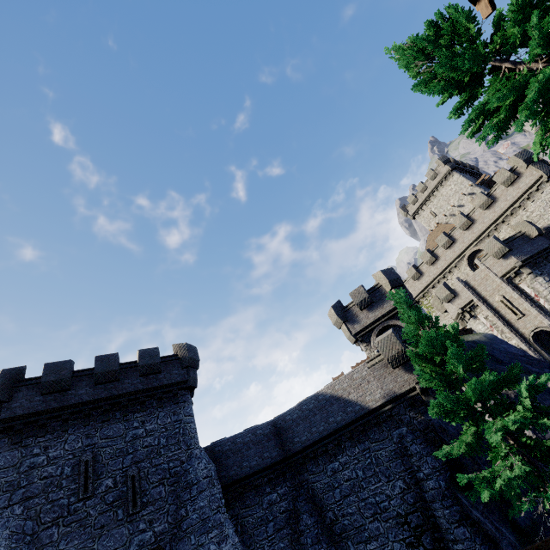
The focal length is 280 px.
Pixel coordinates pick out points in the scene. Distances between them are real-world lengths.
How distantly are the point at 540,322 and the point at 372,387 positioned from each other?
20.0 m

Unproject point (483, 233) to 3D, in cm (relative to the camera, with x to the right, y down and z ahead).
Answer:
(2437, -487, 3216)

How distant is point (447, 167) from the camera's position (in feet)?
154

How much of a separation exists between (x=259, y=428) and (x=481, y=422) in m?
14.3

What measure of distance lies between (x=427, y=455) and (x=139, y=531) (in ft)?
50.3

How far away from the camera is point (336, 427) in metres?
17.9

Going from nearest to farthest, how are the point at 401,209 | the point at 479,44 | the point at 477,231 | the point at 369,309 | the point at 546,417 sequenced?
the point at 546,417
the point at 479,44
the point at 369,309
the point at 477,231
the point at 401,209

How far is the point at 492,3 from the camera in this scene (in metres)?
6.82

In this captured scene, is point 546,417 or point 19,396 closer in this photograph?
point 546,417

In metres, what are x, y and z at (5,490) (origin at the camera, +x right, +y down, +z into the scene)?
(-12.92, 10.32, 13.19)

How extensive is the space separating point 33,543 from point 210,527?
7813 millimetres

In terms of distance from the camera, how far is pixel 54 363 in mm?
16734

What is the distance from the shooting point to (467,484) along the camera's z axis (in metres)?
13.2

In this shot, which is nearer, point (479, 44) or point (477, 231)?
point (479, 44)

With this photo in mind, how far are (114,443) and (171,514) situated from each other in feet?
16.3

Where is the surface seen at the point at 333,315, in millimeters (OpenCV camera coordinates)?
(5315, 3685, 24828)

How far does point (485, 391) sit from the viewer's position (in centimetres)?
1011

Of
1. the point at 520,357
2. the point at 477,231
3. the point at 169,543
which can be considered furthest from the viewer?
the point at 477,231

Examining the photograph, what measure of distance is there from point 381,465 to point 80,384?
18.8 metres

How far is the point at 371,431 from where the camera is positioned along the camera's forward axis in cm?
1711

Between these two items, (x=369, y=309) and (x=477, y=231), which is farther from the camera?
(x=477, y=231)

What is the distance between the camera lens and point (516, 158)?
2894cm

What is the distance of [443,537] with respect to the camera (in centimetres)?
1343
